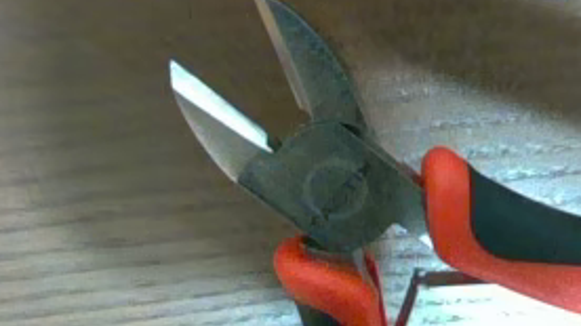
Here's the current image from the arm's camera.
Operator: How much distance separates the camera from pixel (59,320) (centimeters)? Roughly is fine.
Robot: 12cm
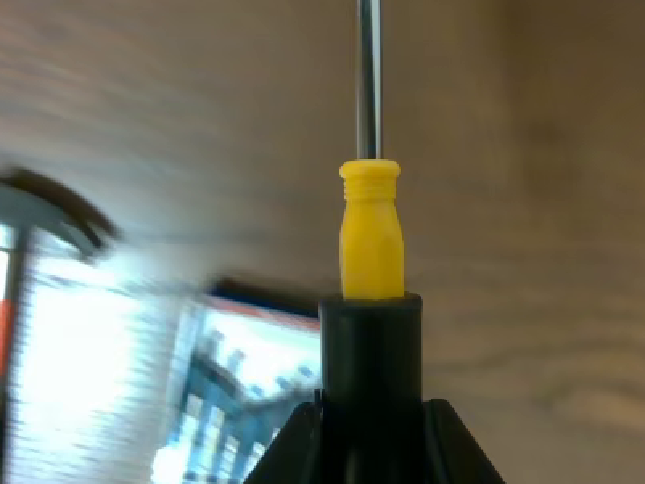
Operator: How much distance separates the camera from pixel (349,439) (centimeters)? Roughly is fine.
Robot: 9cm
